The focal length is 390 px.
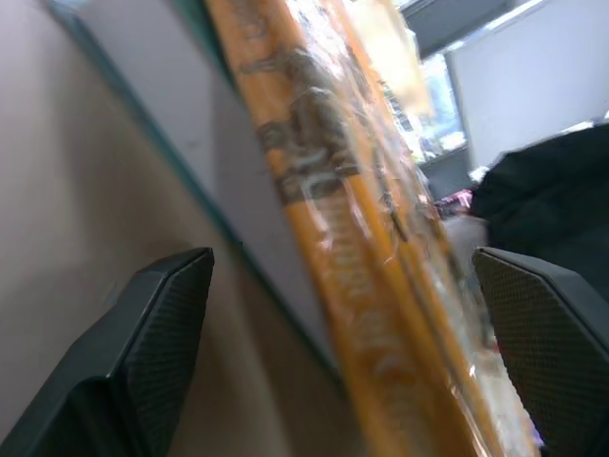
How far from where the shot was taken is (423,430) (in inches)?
3.18

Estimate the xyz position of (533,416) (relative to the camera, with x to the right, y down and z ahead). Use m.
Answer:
(0.046, 0.038, 0.077)

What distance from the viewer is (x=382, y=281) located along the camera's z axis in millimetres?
82

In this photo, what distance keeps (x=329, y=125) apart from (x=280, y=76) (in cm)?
1.7

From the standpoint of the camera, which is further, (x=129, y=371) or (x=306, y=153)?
(x=306, y=153)

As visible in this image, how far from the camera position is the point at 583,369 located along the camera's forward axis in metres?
0.064

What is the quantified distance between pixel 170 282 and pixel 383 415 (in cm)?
5.1

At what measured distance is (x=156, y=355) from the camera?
0.068 meters

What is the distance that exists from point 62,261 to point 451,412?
91 millimetres

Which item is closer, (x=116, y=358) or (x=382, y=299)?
(x=116, y=358)

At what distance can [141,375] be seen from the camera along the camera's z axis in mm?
63

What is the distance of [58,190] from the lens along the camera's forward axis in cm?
9.1

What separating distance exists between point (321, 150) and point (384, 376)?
50 millimetres

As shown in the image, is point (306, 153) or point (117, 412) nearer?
point (117, 412)

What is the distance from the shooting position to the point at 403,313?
0.271 feet

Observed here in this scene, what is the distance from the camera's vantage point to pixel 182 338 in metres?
0.079

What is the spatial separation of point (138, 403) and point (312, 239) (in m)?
0.044

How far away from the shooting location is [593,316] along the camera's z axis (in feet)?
0.213

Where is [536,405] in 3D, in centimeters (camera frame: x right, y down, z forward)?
(4.6, 3.5, 7.6)

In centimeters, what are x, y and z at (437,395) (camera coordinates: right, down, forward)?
(2.8, 3.5, 8.1)

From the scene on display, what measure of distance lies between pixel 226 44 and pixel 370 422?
9.4 cm
